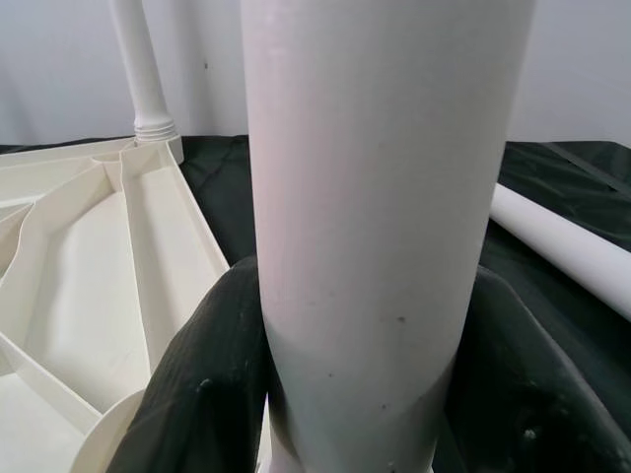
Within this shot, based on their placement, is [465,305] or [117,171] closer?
[465,305]

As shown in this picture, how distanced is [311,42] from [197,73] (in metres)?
0.585

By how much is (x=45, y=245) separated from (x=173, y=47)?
36.3 centimetres

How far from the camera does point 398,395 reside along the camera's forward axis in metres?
0.061

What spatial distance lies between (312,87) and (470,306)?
43 millimetres

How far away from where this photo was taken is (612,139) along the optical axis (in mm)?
568

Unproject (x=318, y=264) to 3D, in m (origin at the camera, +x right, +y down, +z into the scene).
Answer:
(0.001, 0.005, 0.055)

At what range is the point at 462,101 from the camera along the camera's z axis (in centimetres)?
5.0

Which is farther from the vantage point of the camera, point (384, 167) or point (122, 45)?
point (122, 45)

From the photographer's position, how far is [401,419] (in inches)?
2.51

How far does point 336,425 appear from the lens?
64 millimetres

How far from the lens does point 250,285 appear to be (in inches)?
2.78

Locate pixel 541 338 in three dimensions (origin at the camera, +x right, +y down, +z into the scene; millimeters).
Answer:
(35, 16, 60)

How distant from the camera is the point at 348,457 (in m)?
0.067

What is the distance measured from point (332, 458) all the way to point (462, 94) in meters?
0.061

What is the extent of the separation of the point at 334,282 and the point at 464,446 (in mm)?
38

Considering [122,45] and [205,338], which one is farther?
[122,45]

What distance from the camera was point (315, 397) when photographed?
0.063 metres

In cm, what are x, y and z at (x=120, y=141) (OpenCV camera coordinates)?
(-22.6, -10.5, 46.4)

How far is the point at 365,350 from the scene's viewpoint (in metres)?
0.057

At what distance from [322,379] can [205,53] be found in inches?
23.21
